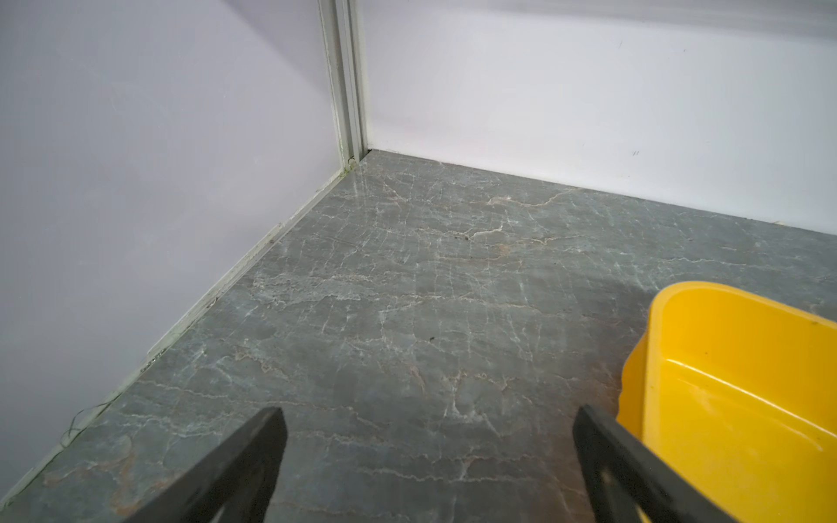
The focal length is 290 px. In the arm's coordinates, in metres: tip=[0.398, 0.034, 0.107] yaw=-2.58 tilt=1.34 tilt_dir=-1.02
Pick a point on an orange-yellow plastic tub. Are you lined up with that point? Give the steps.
Orange-yellow plastic tub: pixel (728, 400)
Going straight down, the gripper lands at: (414, 506)
Gap right in the picture: about 0.206 m
Gap up in the picture: about 0.050 m
Picture right, in the arm's axes = (cos(yaw), sin(yaw)) = (cos(-2.58), sin(-2.58)) = (-0.846, -0.533)
Picture up, in the arm's axes = (-sin(yaw), cos(yaw)) = (0.533, -0.846)
Move = gap right * picture right + gap up * picture up = 0.206 * (-0.846, -0.533) + 0.050 * (0.533, -0.846) = (-0.148, -0.152) m
Goal = tip + move = (0.398, 0.034) + (-0.148, -0.152) = (0.250, -0.118) m
Distance to move = sqrt((-0.148)^2 + (-0.152)^2) = 0.212 m
Lined up (within 0.02 m)? 0.212 >= 0.02, so no
